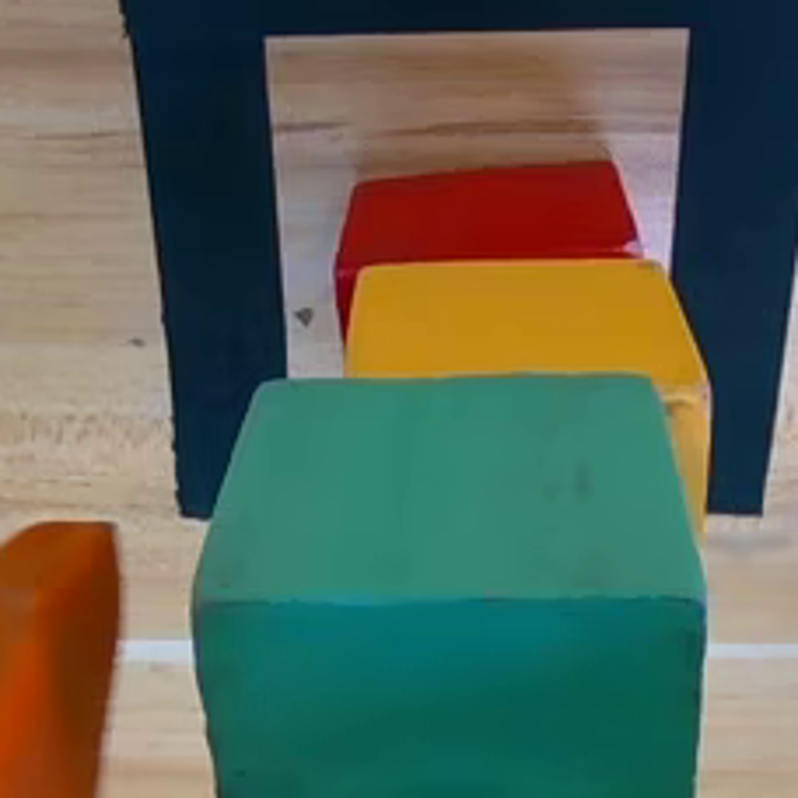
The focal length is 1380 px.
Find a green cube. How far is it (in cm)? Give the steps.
Pixel: (446, 582)
Edges: (198, 659), (705, 643)
Apparent size = √((705 - 198)² + (659 - 643)²) = 507 px
True size ≈ 4.1 cm
Distance = focal length × true size / apparent size = 1380 × 4.1 / 507 = 11.2 cm
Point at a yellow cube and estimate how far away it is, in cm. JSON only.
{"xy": [453, 316], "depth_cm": 16.3}
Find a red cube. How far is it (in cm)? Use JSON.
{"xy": [491, 211], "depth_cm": 19.6}
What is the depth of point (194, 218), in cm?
21.6
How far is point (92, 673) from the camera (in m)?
0.13
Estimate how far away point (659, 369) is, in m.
0.15
